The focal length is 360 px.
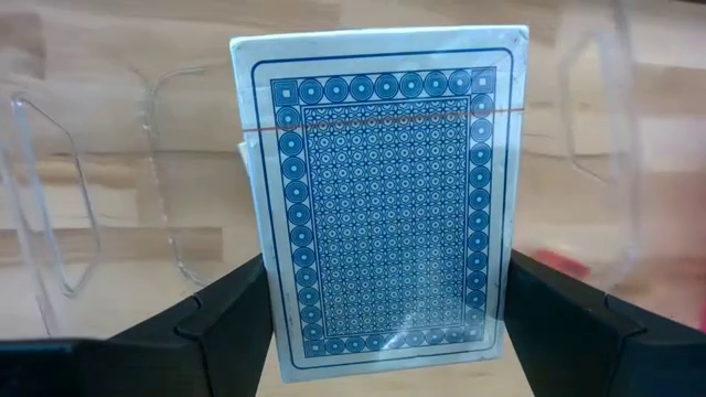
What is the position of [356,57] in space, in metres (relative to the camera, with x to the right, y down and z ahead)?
(0.000, -0.029, 0.072)

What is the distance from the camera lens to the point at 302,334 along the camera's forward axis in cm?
9.2

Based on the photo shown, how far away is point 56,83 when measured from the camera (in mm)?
214

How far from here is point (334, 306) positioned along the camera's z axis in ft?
0.294

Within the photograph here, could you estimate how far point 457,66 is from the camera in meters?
0.074

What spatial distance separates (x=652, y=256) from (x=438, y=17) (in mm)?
270

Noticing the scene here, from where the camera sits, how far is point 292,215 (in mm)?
82

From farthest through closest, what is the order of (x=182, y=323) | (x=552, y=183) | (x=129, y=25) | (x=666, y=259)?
(x=666, y=259) > (x=552, y=183) > (x=129, y=25) > (x=182, y=323)

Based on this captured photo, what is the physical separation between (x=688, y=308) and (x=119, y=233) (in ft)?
1.512

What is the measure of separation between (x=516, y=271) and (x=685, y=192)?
12.85 inches

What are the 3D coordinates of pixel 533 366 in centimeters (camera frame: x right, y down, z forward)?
(4.2, 3.9, 8.5)

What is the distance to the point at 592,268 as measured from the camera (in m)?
0.293

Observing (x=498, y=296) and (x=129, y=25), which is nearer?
(x=498, y=296)

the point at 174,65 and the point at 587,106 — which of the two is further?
the point at 587,106

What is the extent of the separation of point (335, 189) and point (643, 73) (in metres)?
0.334

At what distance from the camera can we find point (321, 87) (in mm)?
74

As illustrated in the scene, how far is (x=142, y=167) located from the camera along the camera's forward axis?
0.225 meters

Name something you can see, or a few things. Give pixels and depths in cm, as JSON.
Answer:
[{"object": "blue card box", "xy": [381, 200], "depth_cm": 8.2}]
